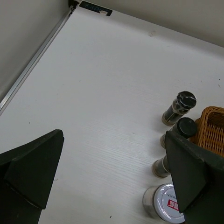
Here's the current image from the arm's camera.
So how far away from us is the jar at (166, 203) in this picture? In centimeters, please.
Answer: 28.7
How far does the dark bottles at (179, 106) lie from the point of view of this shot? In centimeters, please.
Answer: 37.5
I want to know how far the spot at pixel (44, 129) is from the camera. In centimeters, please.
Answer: 42.3
